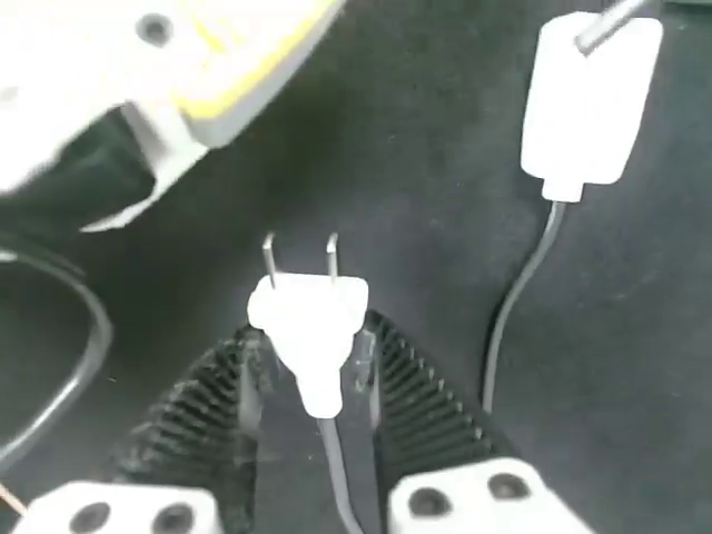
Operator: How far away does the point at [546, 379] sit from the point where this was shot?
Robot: 210 mm
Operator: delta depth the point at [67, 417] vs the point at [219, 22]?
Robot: 137 mm
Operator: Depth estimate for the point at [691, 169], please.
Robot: 181 mm
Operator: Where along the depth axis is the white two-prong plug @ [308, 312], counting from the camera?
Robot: 129 mm
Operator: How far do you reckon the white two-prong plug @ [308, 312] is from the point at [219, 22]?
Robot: 75 mm
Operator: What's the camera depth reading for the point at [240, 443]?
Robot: 92 mm
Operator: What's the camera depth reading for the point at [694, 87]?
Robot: 170 mm
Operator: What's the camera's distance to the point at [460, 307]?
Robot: 199 mm
